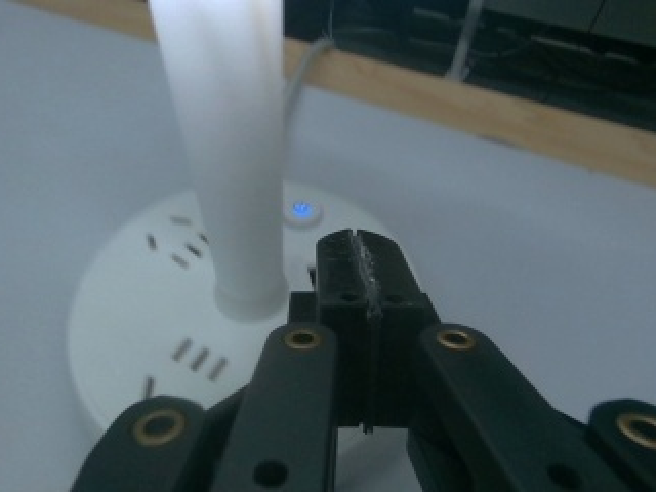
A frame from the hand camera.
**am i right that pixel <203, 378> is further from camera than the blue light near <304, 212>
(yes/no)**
No

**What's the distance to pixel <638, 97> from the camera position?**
156.8 centimeters

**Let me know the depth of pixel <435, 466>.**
7.0 centimeters

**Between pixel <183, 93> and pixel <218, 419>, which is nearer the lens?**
Pixel <218, 419>

